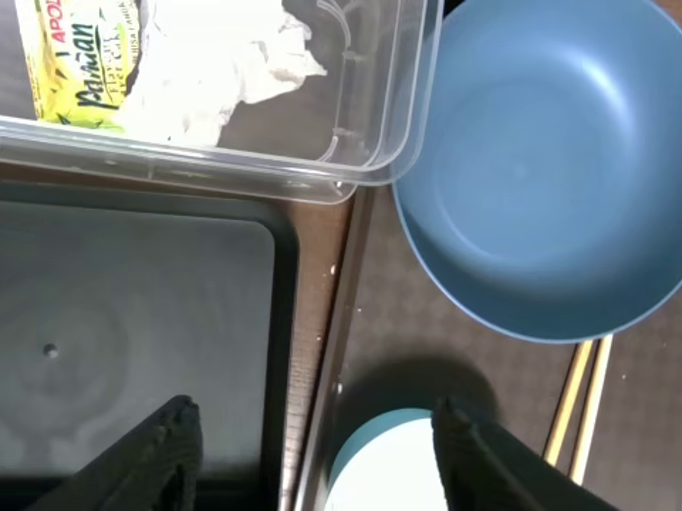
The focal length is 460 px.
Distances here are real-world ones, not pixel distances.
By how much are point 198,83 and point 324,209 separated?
0.100 meters

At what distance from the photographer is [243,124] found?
0.268 m

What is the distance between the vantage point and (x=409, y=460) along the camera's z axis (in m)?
0.296

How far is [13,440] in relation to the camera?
249 mm

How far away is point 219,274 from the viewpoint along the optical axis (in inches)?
10.56

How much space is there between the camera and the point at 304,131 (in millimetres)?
275

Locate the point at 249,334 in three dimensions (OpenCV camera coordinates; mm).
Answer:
(-55, 47, 273)

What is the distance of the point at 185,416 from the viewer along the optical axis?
3.34 inches

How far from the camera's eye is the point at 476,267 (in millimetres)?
299

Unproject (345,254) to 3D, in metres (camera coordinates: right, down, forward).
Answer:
(0.003, 0.000, 0.283)

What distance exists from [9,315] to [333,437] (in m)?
0.202

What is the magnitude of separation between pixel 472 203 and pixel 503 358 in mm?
104

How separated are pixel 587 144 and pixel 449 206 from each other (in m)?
0.103

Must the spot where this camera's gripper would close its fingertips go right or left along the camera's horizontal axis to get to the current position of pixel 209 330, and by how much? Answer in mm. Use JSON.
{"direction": "left", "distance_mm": 71}

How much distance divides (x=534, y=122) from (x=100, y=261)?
0.923 feet

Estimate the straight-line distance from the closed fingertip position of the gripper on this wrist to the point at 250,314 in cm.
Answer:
18.4

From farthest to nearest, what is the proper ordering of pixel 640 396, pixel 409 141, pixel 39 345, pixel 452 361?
pixel 640 396, pixel 452 361, pixel 39 345, pixel 409 141

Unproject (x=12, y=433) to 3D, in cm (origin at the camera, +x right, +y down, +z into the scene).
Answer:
(-18.7, 10.1, 24.9)

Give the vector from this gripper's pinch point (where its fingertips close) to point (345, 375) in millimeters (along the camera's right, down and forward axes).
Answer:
(9, 41, 192)

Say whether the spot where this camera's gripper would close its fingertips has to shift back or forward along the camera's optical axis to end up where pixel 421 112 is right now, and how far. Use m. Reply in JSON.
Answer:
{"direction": "forward", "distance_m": 0.086}

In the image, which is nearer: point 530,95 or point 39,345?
point 39,345

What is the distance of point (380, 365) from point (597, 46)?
23.7 cm

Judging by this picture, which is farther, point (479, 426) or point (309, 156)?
point (309, 156)

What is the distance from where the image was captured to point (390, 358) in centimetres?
29.3

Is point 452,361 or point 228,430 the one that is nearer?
point 228,430

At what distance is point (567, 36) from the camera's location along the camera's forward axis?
0.288 metres

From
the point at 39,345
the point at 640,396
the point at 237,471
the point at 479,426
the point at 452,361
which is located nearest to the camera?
the point at 479,426
